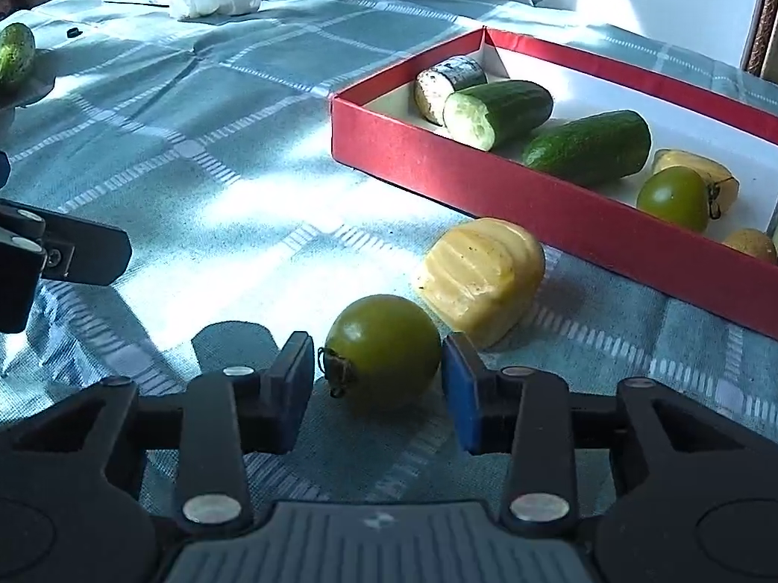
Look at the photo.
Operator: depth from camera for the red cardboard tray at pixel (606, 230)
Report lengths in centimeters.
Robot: 21.0 cm
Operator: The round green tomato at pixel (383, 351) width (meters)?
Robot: 0.029 m
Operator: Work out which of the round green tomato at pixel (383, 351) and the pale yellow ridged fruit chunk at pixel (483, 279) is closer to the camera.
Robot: the round green tomato
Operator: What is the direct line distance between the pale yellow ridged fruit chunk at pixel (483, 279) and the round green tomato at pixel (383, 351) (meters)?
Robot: 0.062 m
